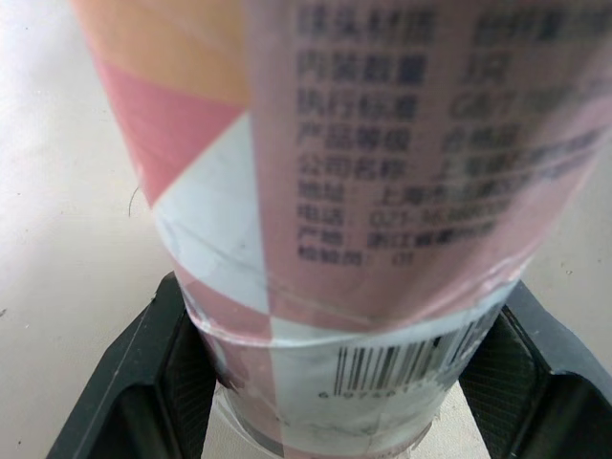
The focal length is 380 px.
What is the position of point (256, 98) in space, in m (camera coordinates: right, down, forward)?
(-0.005, -0.014, 0.040)

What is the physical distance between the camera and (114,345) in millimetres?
63

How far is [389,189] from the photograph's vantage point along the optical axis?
0.147ft

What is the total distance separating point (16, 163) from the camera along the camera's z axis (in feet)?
0.460

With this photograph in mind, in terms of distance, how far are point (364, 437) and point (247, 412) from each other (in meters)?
0.022

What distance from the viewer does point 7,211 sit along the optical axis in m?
0.132

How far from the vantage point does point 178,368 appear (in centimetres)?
6.1

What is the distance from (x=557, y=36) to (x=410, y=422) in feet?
0.208

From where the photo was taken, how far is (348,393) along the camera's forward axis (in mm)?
58

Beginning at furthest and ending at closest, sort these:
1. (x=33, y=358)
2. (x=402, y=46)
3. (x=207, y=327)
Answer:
(x=33, y=358)
(x=207, y=327)
(x=402, y=46)

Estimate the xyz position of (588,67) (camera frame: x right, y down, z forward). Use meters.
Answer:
(0.030, -0.017, 0.040)

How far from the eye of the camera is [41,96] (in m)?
0.154

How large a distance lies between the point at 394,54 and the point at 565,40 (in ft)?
0.057

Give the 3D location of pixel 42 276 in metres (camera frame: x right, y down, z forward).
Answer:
(-0.086, 0.016, 0.121)

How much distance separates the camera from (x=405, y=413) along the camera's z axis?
0.212ft

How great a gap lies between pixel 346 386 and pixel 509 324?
0.098 ft

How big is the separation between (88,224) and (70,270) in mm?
17

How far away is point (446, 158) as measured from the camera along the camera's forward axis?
0.043 m

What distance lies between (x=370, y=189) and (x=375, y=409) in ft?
0.125

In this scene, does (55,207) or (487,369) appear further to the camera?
(55,207)

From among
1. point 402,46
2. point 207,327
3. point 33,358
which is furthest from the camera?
point 33,358

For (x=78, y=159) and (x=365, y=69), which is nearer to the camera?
(x=365, y=69)

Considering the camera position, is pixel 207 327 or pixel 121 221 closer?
pixel 207 327
